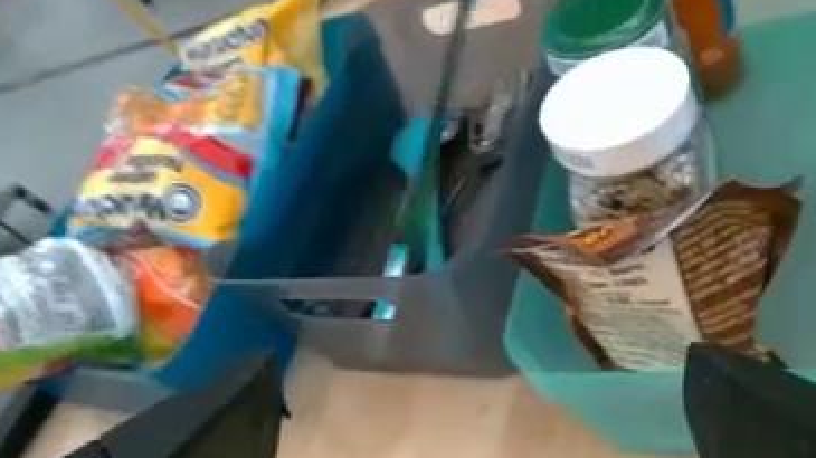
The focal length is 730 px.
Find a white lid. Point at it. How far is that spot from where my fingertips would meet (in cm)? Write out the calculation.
Where the fingertips would meet: pixel (477, 368), depth ~ 11.0 cm
White lid: pixel (620, 112), depth ~ 20.8 cm
Forward = object depth - fingertip depth = 20.8 - 11.0 = 9.8 cm
Right of the fingertips ~ 5.0 cm
Down from the fingertips ~ -5.6 cm
Straight-line distance = sqrt(forward**2 + right**2 + down**2) = sqrt(9.8**2 + 5.0**2 + (-5.6)**2) = 12.3 cm
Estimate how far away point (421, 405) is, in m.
0.313
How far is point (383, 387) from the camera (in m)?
0.330
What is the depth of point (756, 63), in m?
0.344
